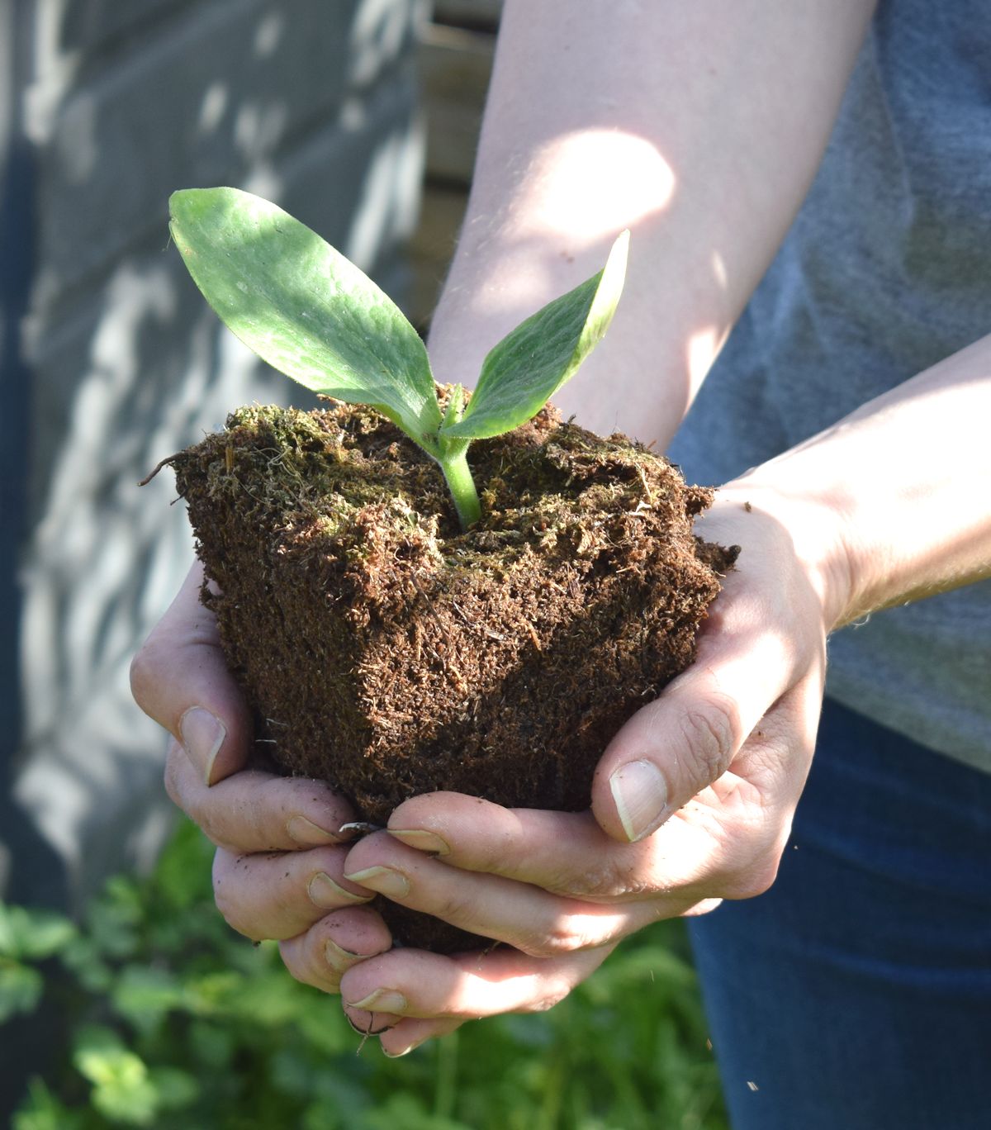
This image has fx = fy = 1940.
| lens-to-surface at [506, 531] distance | 37.2 cm |
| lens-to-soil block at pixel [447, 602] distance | 35.5 cm |
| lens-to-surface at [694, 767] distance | 35.4 cm |
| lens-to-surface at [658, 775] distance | 35.2 cm |
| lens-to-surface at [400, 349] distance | 37.6 cm |
